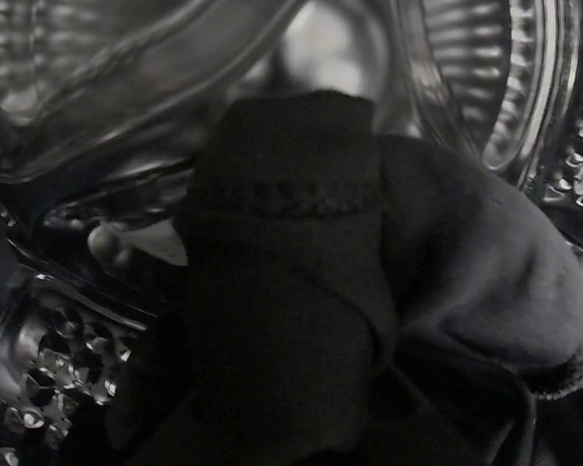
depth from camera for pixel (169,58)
11.9 centimeters
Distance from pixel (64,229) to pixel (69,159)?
6.0 centimeters
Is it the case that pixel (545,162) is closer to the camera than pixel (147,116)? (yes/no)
no
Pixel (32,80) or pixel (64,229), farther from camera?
pixel (64,229)
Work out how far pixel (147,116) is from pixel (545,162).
33.1 centimeters
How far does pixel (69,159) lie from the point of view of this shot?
14.9 centimeters
